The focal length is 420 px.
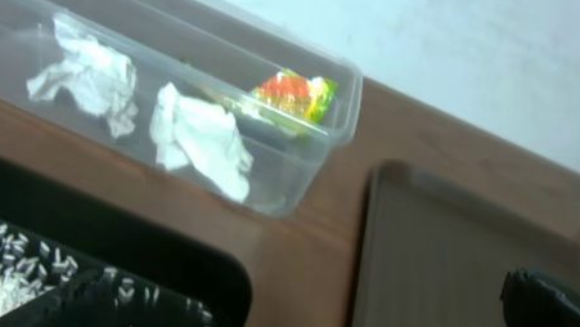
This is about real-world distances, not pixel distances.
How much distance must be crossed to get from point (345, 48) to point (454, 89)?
172 millimetres

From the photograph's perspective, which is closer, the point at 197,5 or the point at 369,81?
the point at 197,5

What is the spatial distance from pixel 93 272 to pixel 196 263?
5.8cm

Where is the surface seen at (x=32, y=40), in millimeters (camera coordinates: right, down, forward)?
(-168, -81, 275)

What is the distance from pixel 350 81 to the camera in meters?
0.357

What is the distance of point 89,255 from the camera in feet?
0.824

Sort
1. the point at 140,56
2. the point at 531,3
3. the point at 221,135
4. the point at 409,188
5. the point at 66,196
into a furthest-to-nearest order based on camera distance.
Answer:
the point at 531,3
the point at 409,188
the point at 221,135
the point at 140,56
the point at 66,196

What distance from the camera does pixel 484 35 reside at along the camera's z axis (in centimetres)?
54.6

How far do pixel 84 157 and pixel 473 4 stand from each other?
0.491 metres

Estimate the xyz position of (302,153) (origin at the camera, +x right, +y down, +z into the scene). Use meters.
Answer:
(0.009, -0.007, 0.281)

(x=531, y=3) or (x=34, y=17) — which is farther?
(x=531, y=3)

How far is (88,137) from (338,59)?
214mm

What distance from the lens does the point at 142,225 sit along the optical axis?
24.3cm

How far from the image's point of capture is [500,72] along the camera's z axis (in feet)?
1.873

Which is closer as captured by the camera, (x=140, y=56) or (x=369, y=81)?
(x=140, y=56)

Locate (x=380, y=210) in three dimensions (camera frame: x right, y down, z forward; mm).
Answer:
(83, 43, 384)

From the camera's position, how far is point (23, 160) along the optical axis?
287 mm

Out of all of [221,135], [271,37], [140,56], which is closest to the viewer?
[140,56]

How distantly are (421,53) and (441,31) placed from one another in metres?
0.040

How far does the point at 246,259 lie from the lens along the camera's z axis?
295 mm

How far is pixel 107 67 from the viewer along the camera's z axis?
0.274m

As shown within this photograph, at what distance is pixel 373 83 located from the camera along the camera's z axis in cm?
60.2

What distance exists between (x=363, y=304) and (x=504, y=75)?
0.436 metres
